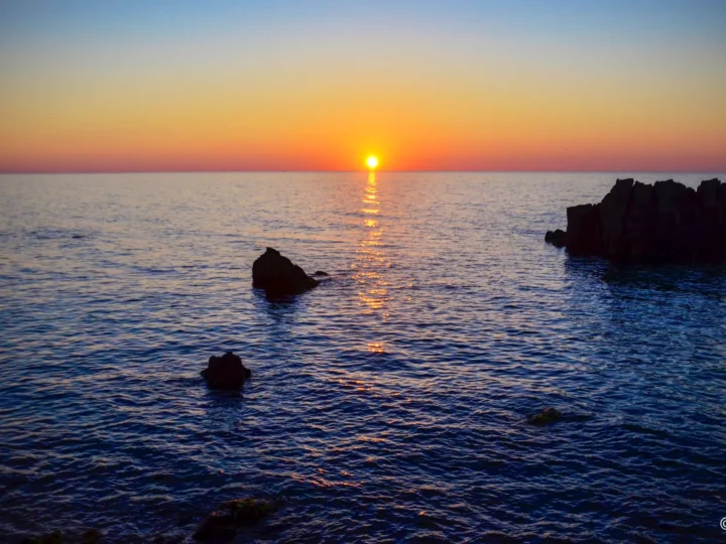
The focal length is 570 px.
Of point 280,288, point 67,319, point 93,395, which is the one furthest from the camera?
point 280,288

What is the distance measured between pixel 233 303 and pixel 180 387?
25495mm

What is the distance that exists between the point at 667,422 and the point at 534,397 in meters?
7.69

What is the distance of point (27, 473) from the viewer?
28.2m

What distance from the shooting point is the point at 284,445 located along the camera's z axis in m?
31.5

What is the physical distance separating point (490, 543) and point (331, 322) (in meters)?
35.5

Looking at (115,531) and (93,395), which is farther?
(93,395)

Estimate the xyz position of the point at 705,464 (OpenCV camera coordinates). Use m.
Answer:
(17.37, 9.80, 29.17)

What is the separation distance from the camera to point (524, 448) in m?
30.9

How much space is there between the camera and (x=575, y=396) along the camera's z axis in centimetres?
3794

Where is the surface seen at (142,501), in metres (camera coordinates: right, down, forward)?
(-9.97, 10.38, 26.00)

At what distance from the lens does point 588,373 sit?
42.2m

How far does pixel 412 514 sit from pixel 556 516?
6.21 metres

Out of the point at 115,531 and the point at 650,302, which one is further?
the point at 650,302

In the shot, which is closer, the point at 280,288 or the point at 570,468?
the point at 570,468

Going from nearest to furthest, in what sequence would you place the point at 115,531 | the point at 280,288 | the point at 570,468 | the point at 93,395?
the point at 115,531
the point at 570,468
the point at 93,395
the point at 280,288

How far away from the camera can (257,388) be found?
40.0m

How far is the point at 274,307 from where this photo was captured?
208ft

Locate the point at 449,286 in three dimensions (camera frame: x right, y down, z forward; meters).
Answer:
(10.94, 1.86, 72.94)

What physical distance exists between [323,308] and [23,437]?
114 ft

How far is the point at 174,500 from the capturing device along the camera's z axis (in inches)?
1029

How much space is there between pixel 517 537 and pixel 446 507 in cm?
342

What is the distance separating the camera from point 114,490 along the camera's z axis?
88.2 ft
